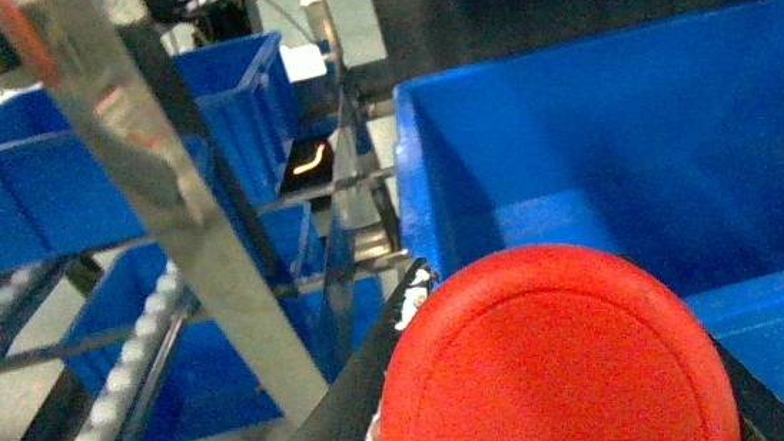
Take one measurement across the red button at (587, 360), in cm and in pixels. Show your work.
Actual size: about 3.8 cm
Edge pixels: (391, 360), (721, 360)
Size in the image = 721 - 391 = 330 px
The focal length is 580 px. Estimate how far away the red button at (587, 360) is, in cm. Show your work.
Distance from the camera = focal length * actual size / size in the image = 580 * 3.8 / 330 = 6.7 cm
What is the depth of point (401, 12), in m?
0.53
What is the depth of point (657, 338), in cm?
6.3
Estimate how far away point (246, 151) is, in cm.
77.5
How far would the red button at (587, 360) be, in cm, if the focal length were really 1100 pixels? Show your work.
Distance from the camera = focal length * actual size / size in the image = 1100 * 3.8 / 330 = 12.7 cm
